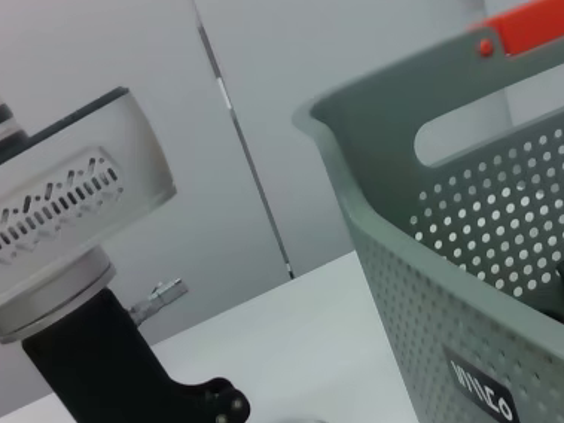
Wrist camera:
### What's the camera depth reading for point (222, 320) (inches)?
28.6 in

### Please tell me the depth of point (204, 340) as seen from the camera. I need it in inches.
27.7 in

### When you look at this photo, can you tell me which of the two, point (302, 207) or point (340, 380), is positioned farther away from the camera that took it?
point (302, 207)

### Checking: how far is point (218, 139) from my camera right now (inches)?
31.1 in

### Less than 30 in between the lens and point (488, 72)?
yes

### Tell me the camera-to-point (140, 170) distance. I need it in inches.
13.2 in

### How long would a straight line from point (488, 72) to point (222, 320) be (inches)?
12.9 in

